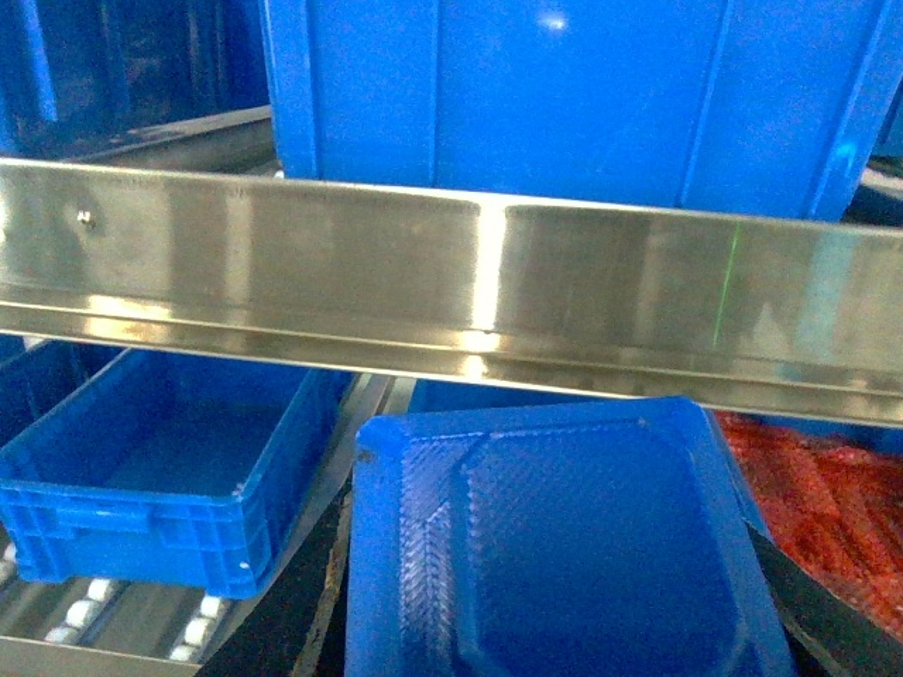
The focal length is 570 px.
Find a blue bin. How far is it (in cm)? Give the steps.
Position in the image: (569, 539)
Opposite edges: (352, 539), (747, 536)
Span in pixels = sqrt((747 - 352)^2 + (539 - 536)^2) = 395 px
Physical span ≈ 4.7 cm
Depth = focal length * physical span / span in pixels = 570 * 4.7 / 395 = 6.8 cm
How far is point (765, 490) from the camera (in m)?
0.795
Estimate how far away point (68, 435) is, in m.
0.776
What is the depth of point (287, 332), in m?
0.303
